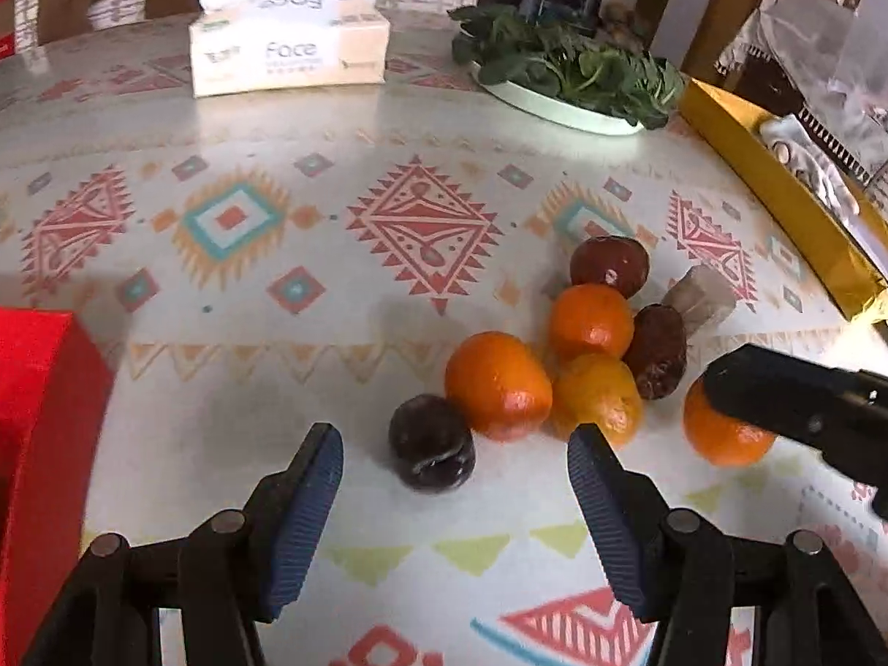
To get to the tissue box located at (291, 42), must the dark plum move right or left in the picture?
left
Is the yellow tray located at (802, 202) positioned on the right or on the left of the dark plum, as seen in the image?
right
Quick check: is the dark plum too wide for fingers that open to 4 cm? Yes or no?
no
